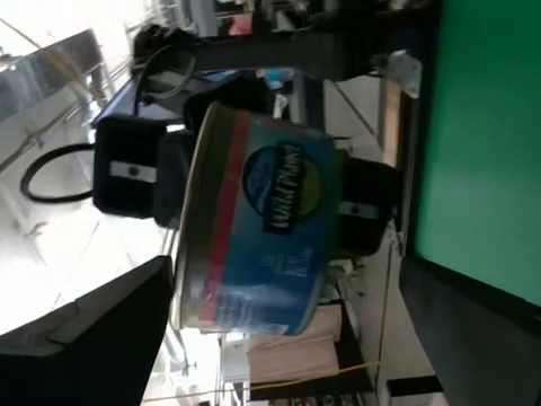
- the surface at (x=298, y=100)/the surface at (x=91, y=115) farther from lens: surface at (x=91, y=115)
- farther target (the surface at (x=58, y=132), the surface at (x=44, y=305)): surface at (x=58, y=132)
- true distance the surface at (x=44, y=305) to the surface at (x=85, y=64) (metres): 2.28
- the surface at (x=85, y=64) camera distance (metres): 3.50
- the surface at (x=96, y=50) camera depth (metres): 3.70
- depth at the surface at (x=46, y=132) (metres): 3.33
